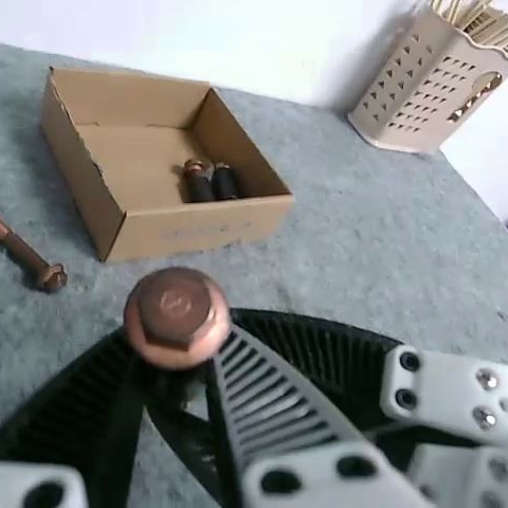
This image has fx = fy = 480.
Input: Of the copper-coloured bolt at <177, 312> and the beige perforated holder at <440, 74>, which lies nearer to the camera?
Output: copper-coloured bolt
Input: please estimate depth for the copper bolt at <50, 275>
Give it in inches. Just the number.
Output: 11.5
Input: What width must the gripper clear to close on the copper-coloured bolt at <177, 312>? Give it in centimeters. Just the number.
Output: 2.5
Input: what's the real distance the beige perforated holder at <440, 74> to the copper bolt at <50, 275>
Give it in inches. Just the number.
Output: 21.6
